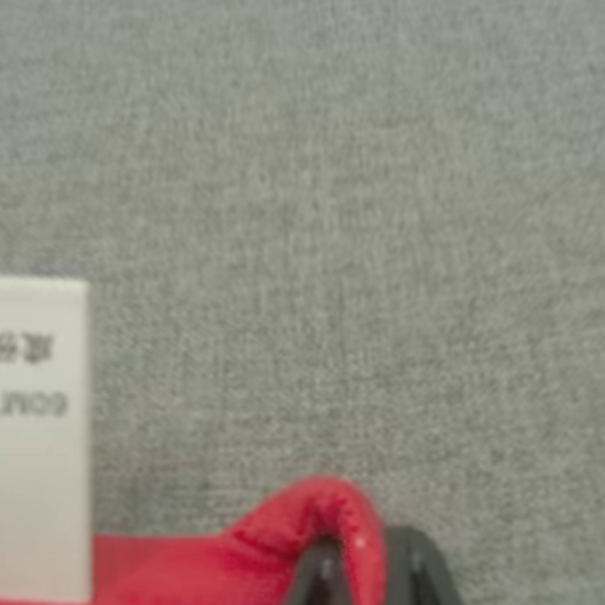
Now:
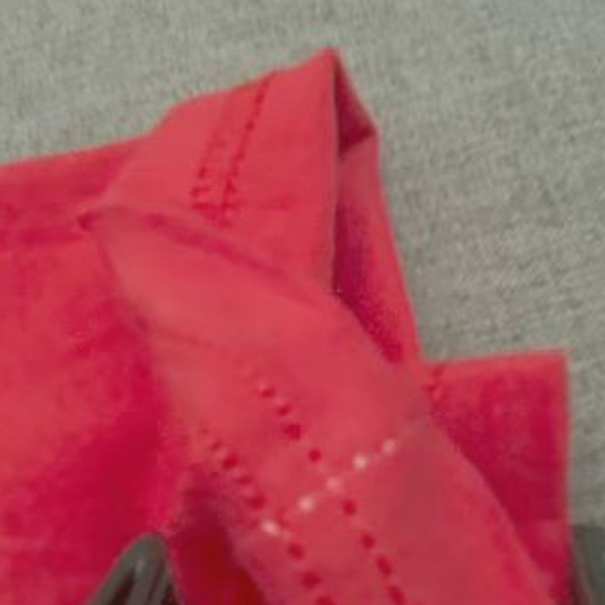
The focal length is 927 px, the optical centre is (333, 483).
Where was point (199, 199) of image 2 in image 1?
moved
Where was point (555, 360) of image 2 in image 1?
moved
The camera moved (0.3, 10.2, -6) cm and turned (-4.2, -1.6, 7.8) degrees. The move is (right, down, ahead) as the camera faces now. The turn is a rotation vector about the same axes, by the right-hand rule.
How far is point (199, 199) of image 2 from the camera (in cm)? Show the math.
Same point in image 1: it moved, so can't triangulate
Estimated depth ≈ 10.2 cm
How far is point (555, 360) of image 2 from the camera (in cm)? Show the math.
Same point in image 1: it moved, so can't triangulate
Estimated depth ≈ 9.6 cm
